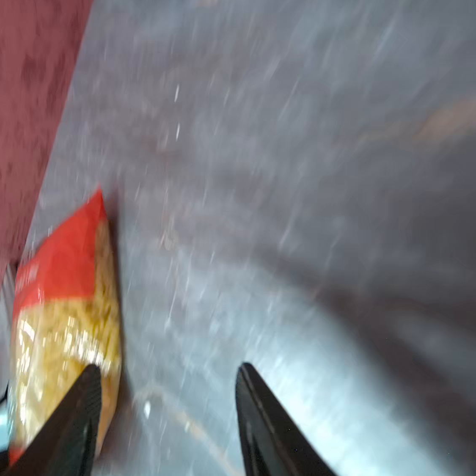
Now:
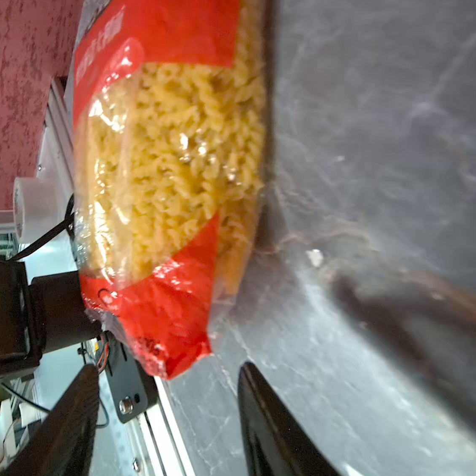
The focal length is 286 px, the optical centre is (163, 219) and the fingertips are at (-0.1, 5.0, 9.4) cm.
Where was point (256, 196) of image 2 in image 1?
[116, 369]
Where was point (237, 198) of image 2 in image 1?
[106, 372]
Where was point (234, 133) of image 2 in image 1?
[100, 331]
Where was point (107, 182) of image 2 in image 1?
[28, 369]
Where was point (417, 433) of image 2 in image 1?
out of view
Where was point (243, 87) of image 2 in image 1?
[103, 304]
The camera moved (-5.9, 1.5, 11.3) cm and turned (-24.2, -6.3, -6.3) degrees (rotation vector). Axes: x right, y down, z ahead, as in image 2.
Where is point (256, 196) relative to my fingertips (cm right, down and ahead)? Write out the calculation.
Match in image 1: (116, 369)
Lens distortion: small
With the camera's turn undone = (116, 369) rotated by (24.2, 6.3, 6.3) degrees = (144, 232)
Parallax in x = 144 - 256 = -112 px
Pixels from centre = 144 - 163 = -19 px
Depth = (focal length · move right - pixels from centre · move ahead) / parallax = (286 · (-5.9) - (-19) · 11.3) / (-112) = (-1687.4 - (-214.7)) / (-112) = -1472.7 / (-112) = 13.1 cm
Right of the camera = (x - centre x) · depth / focal length = (256 - 163) · 13.1 / 286 = 4.3 cm
Down from the camera = (y - centre y) · depth / focal length = (196 - 219) · 13.1 / 286 = -1.1 cm
Offset = (right, down, depth) - fingertips = (4.3, -1.1, 13.1) - (-0.1, 5.0, 9.4) = (4.4, -6.1, 3.7) cm
Between the fingers? no
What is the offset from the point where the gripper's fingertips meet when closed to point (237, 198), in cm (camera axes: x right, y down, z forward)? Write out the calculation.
Match in image 1: (106, 372)
Lens distortion: small
With the camera's turn undone = (106, 372) rotated by (24.2, 6.3, 6.3) degrees = (135, 233)
Parallax in x = 135 - 237 = -102 px
Pixels from centre = 135 - 163 = -28 px
Depth = (focal length · move right - pixels from centre · move ahead) / parallax = (286 · (-5.9) - (-28) · 11.3) / (-102) = (-1687.4 - (-316.4)) / (-102) = -1371 / (-102) = 13.4 cm
Right of the camera = (x - centre x) · depth / focal length = (237 - 163) · 13.4 / 286 = 3.5 cm
Down from the camera = (y - centre y) · depth / focal length = (198 - 219) · 13.4 / 286 = -1.0 cm
Offset = (right, down, depth) - fingertips = (3.5, -1.0, 13.4) - (-0.1, 5.0, 9.4) = (3.6, -6.0, 4.0) cm
Between the fingers? no
